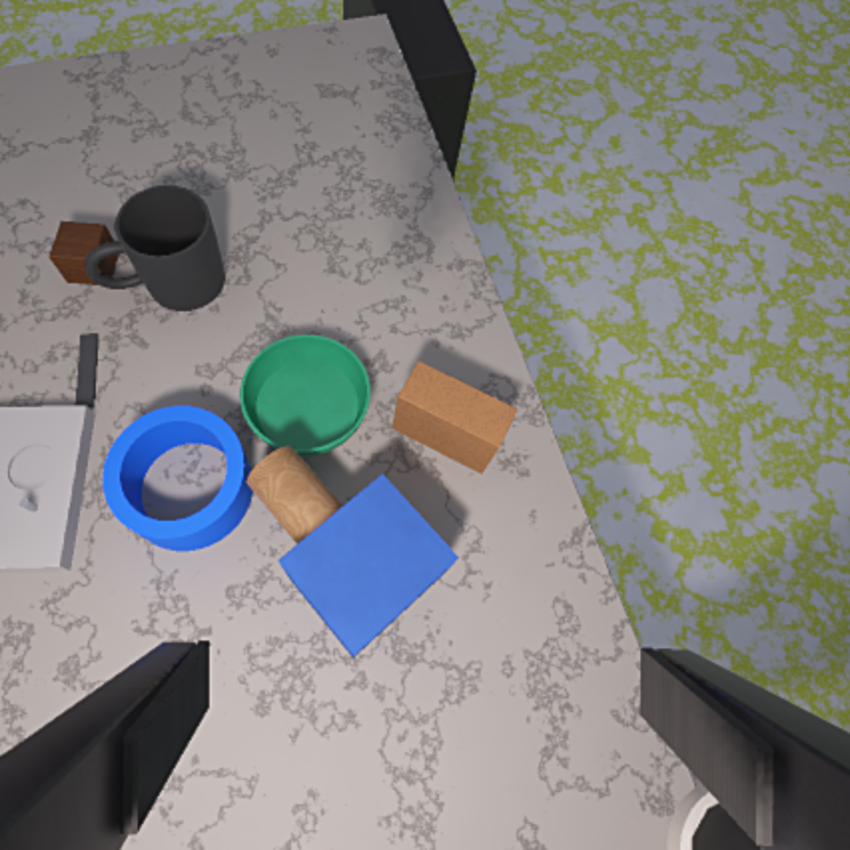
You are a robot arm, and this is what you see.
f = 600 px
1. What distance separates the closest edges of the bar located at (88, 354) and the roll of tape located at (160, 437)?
6.1 cm.
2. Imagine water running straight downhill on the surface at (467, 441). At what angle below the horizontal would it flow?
89 deg.
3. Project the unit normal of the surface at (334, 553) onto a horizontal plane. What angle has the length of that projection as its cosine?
90 deg.
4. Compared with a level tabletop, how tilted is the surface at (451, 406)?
0 deg.
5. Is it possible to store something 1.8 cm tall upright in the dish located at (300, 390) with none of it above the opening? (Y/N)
Y.
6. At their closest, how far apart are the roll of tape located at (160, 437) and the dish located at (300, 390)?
1.4 cm.
